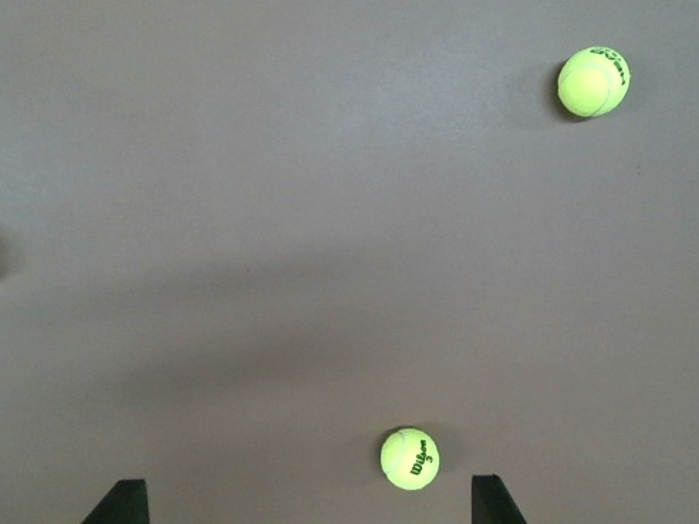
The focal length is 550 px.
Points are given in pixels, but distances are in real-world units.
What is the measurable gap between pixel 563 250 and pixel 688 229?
0.142m

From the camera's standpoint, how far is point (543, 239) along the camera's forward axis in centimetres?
62.4

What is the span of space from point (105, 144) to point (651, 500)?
2.577ft

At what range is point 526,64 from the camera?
1.942 feet

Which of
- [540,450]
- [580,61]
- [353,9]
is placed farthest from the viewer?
[540,450]

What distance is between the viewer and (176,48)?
1.944 feet

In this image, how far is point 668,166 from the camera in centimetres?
60.8

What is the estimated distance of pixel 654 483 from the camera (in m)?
0.675

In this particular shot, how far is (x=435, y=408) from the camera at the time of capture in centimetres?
66.0

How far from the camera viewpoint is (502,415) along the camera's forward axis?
0.661 m

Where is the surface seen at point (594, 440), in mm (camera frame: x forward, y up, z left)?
(666, -221, -302)

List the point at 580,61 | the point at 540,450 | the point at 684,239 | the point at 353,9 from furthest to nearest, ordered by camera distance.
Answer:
1. the point at 540,450
2. the point at 684,239
3. the point at 353,9
4. the point at 580,61

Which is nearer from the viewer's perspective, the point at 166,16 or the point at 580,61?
the point at 580,61

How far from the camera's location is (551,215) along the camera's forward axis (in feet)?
2.031

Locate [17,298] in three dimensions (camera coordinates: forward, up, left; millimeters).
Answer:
(642, -44, 392)

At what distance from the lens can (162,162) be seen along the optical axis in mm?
613

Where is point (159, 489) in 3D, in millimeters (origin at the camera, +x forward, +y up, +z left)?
(683, -289, 241)

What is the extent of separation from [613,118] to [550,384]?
310 mm

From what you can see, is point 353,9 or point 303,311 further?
point 303,311

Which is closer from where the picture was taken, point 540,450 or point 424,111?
point 424,111

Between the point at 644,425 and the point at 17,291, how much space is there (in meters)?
0.770

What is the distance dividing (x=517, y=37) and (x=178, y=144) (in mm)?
382

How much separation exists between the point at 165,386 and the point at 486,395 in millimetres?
389
